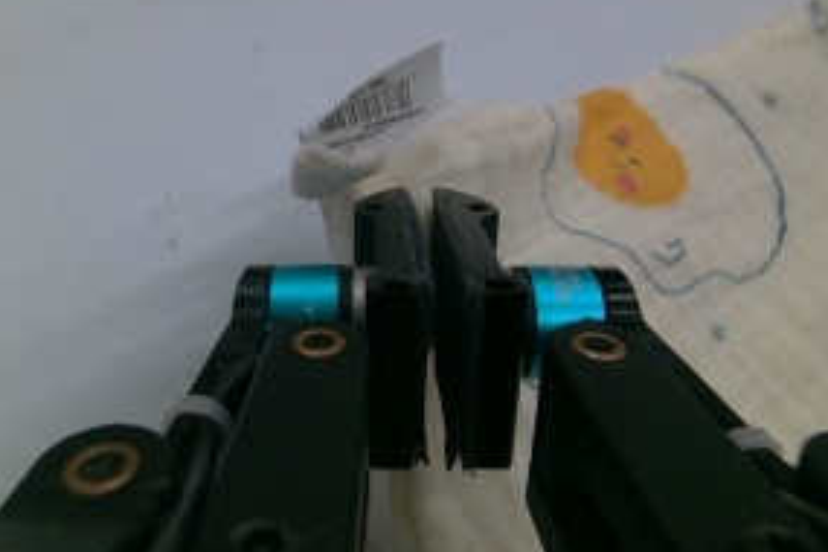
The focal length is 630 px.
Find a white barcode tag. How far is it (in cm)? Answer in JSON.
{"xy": [393, 100], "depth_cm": 13.6}
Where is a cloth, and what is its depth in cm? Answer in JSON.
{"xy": [756, 175], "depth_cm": 16.1}
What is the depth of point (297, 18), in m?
0.178
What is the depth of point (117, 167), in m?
0.145
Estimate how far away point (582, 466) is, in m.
0.063
